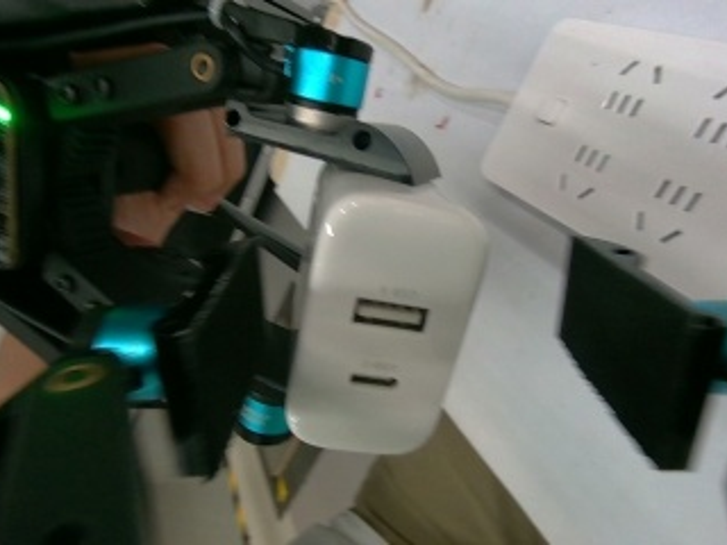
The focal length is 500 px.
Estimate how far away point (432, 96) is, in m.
0.35
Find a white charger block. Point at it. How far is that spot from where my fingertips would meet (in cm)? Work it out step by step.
Where the fingertips would meet: at (404, 300), depth ~ 11.2 cm
White charger block: at (394, 266), depth ~ 7.9 cm
Ahead = object depth - fingertip depth = 7.9 - 11.2 = -3.3 cm
Right of the fingertips ~ -0.4 cm
Down from the fingertips ~ -0.7 cm
Distance = sqrt(ahead**2 + right**2 + down**2) = sqrt((-3.3)**2 + (-0.4)**2 + (-0.7)**2) = 3.4 cm
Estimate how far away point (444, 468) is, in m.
0.30
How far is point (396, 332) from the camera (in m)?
0.08
